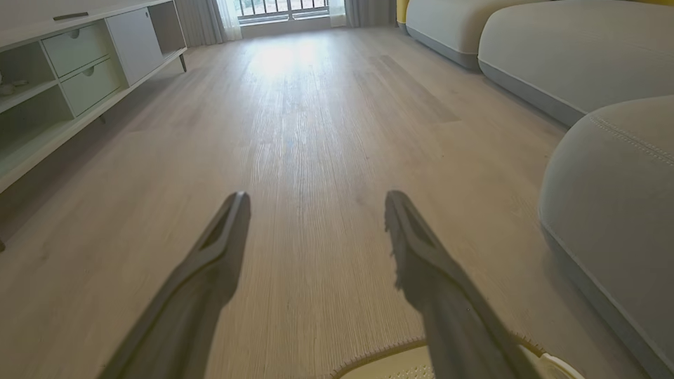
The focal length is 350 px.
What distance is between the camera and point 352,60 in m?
2.235

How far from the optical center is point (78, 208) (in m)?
1.051

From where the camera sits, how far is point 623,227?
1.582ft

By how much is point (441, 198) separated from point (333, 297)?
0.414m

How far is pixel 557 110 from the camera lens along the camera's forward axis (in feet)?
3.753

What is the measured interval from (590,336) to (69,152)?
1814 mm

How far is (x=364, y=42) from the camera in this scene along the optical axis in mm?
2653

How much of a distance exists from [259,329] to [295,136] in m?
0.816

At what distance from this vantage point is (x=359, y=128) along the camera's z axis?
1.338m

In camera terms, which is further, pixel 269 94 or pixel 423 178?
pixel 269 94

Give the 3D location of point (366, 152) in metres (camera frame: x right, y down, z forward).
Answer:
(0.098, -0.126, 1.169)

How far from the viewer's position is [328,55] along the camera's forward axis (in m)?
2.362

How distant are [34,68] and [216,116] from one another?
27.31 inches

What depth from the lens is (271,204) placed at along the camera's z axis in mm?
973

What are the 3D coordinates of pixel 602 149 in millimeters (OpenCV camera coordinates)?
(398, -60, 511)

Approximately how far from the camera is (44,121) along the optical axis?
1.168 meters

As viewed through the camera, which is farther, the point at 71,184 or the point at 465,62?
the point at 465,62

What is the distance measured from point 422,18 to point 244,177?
5.816 feet

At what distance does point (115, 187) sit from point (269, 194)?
56.6 centimetres

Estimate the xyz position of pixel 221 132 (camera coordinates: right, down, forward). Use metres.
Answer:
(-0.492, -0.243, 1.431)

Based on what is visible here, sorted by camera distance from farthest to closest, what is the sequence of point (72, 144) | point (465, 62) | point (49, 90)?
point (465, 62), point (72, 144), point (49, 90)

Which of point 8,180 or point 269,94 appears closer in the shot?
point 8,180

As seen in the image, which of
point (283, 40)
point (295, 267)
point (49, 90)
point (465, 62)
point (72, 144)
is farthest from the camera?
point (283, 40)
